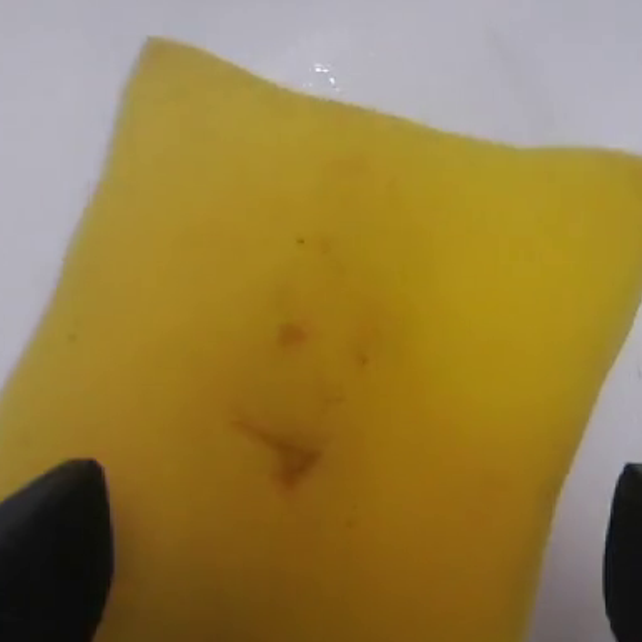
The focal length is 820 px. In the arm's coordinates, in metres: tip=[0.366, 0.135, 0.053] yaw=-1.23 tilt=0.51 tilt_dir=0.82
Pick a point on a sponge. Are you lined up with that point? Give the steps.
Sponge: at (335, 383)
Spot straight below the gripper: (374, 551)
Gap right in the image ~ -0.007 m
Gap up in the image ~ 0.027 m
Image right, in the arm's axes = (cos(yaw), sin(yaw)) = (cos(-1.23), sin(-1.23)) = (0.334, -0.942)
Image up, in the arm's axes = (-sin(yaw), cos(yaw)) = (0.942, 0.334)
Move = gap right * image right + gap up * image up = -0.007 * (0.334, -0.942) + 0.027 * (0.942, 0.334) = (0.023, 0.016) m
Goal = tip + move = (0.366, 0.135) + (0.023, 0.016) = (0.389, 0.151) m
Length of the move = sqrt(0.023**2 + 0.016**2) = 0.028 m
Lined up (within 0.02 m)? 0.028 >= 0.02, so no
